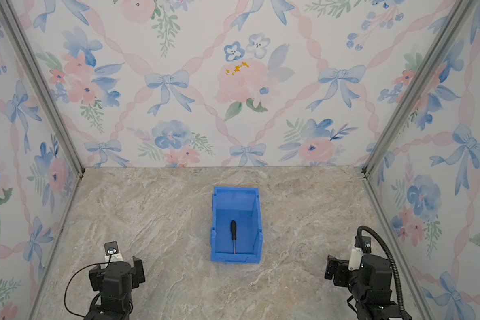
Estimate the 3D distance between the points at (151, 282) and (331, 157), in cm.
85.0
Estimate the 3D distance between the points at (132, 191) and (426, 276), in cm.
102.5
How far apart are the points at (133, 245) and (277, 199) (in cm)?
54.6
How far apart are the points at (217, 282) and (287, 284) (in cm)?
21.4
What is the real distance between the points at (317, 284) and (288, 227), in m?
0.212
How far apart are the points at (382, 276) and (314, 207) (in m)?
0.481
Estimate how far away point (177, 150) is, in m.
1.190
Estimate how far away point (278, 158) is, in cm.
122.5
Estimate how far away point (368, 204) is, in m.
1.117
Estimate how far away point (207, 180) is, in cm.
119.2
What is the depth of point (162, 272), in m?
0.949
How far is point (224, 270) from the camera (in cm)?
95.3
